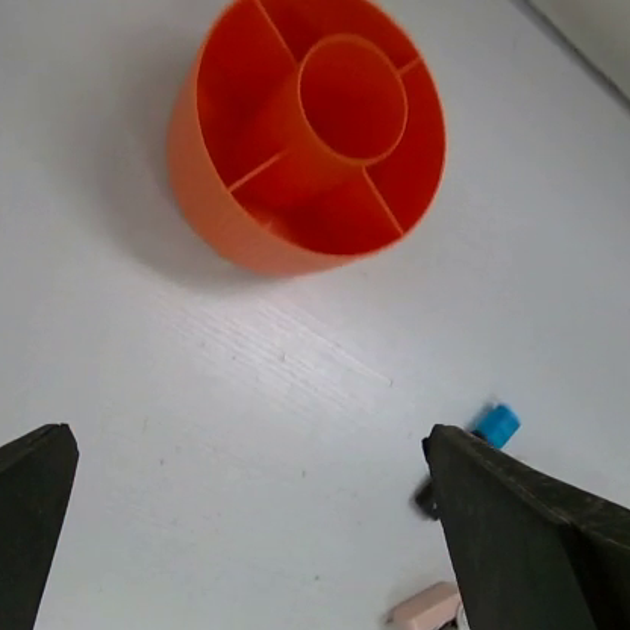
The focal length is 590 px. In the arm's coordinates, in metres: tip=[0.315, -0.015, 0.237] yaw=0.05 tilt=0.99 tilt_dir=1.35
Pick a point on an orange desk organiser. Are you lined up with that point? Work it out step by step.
Orange desk organiser: pixel (297, 152)
Spot straight below the gripper: (121, 416)
Offset right in the image ≈ 0.072 m
Offset up in the image ≈ 0.134 m
Image right, in the arm's axes = (cos(yaw), sin(yaw)) = (cos(0.05), sin(0.05)) = (0.999, 0.050)
Image up, in the arm's axes = (-sin(yaw), cos(yaw)) = (-0.050, 0.999)
Move = offset right * image right + offset up * image up = 0.072 * (0.999, 0.050) + 0.134 * (-0.050, 0.999) = (0.065, 0.137) m
Target = tip + move = (0.315, -0.015) + (0.065, 0.137) = (0.380, 0.122) m
Distance to move = sqrt(0.065^2 + 0.137^2) = 0.152 m
Lined up (within 0.02 m)? 0.152 >= 0.02, so no
